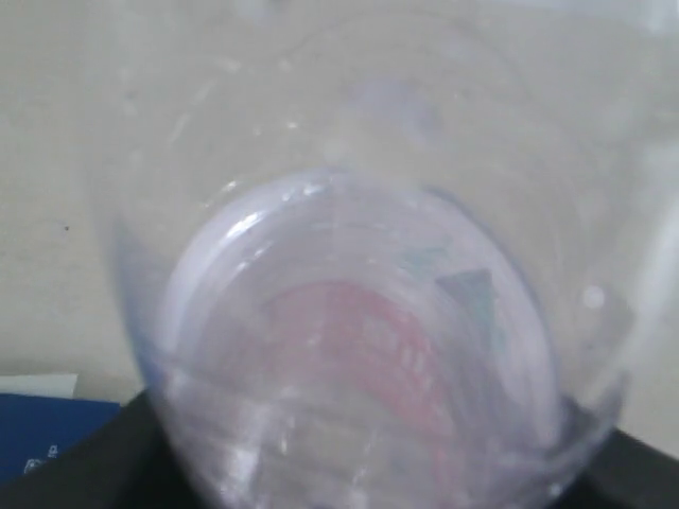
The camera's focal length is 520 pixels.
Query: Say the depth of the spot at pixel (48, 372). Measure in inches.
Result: The camera is 8.1 inches from the spot at pixel (48, 372).
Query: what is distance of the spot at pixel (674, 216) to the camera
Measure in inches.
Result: I'd say 11.7 inches.
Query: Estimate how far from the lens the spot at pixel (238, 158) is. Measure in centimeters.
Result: The depth is 29.6 centimeters.
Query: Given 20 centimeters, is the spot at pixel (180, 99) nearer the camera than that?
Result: Nope.
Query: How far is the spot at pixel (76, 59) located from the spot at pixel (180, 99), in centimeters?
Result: They're about 8.3 centimeters apart.
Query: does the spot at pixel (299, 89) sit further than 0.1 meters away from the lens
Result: Yep.
